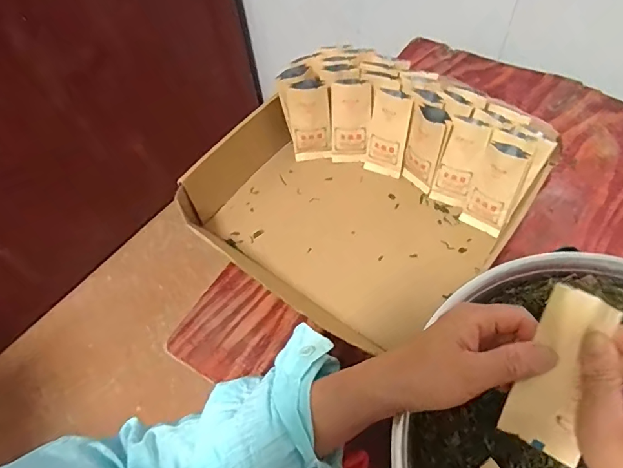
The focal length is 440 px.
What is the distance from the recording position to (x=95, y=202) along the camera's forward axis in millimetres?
1064

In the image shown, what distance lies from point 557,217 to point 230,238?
16.01 inches

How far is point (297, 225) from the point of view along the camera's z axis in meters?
0.56

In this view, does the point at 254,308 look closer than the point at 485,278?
No

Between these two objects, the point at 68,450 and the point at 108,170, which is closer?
the point at 68,450

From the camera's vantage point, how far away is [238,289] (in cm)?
51.9

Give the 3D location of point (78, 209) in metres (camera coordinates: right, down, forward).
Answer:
(-0.519, -0.054, 1.048)

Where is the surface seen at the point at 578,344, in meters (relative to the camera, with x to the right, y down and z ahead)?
(0.176, 0.073, 0.279)

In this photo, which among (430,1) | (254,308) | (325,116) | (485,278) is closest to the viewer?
(485,278)

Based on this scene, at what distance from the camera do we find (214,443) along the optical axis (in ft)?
1.10

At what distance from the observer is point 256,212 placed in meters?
0.57

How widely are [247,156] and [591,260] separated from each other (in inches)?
16.96

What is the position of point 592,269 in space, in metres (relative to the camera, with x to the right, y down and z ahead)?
(0.258, 0.032, 0.385)

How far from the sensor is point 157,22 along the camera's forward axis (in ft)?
3.13

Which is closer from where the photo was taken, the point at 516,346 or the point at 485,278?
the point at 516,346

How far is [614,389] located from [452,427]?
0.15 meters

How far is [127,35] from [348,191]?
659mm

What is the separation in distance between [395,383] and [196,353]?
0.842 ft

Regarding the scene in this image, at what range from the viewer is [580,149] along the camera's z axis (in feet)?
1.90

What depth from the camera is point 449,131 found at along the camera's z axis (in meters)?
0.50

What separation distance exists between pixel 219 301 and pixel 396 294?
0.20 meters

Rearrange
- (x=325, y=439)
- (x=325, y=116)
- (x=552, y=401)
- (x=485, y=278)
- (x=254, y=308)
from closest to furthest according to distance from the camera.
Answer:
(x=552, y=401)
(x=325, y=439)
(x=485, y=278)
(x=254, y=308)
(x=325, y=116)

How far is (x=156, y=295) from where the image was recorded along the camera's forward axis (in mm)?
1121
